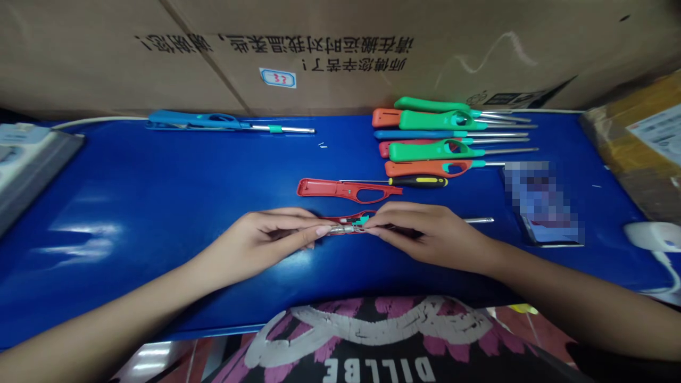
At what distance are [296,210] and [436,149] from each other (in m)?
0.23

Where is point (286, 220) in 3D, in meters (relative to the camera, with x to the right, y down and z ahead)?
(-0.060, 0.040, 0.174)

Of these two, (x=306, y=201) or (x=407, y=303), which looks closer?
(x=407, y=303)

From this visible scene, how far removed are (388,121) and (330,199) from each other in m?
0.19

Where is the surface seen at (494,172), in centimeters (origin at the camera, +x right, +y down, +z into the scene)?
(24.4, -4.2, 28.1)

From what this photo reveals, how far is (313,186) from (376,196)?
0.310 feet

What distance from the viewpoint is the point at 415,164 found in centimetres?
25.8

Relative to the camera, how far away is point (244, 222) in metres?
0.16

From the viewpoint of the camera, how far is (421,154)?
9.83 inches

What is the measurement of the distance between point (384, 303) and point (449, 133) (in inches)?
12.87

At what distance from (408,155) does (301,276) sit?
0.26 meters

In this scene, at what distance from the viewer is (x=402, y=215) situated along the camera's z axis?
6.61 inches

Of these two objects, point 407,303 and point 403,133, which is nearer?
point 407,303

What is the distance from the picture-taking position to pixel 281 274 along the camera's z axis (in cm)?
21.5

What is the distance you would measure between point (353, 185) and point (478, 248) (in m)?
0.17

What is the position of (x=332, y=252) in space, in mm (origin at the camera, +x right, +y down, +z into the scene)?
(-18, 103, 218)

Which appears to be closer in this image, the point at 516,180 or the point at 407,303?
the point at 407,303

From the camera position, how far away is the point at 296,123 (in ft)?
0.99

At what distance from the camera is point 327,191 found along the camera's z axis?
24.9cm

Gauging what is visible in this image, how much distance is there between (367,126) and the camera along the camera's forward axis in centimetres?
29.9

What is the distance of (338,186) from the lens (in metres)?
0.25
